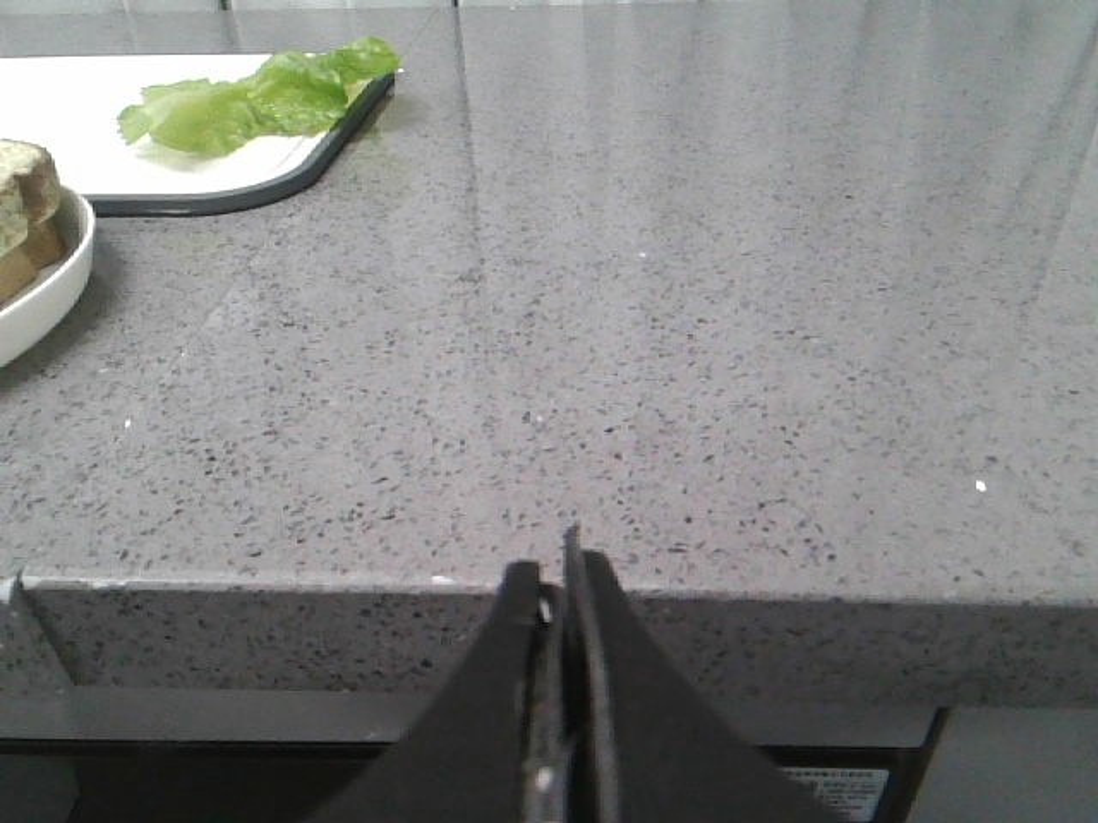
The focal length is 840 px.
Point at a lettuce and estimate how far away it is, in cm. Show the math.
Pixel: (299, 93)
Edge pixels: (120, 134), (396, 70)
Apparent size = √((396 − 120)² + (134 − 70)²) = 283 px
True size ≈ 13.7 cm
Depth = focal length × true size ÷ apparent size = 840 × 13.7 ÷ 283 = 40.7 cm
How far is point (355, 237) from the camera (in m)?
0.338
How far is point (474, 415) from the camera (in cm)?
23.7
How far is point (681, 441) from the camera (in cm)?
22.6
